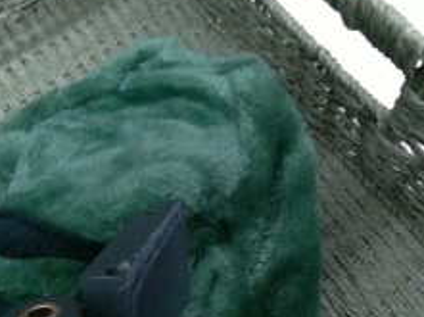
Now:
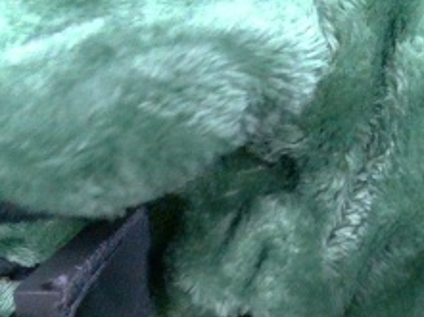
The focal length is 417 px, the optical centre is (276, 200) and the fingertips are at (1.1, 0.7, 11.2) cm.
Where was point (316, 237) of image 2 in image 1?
[243, 268]
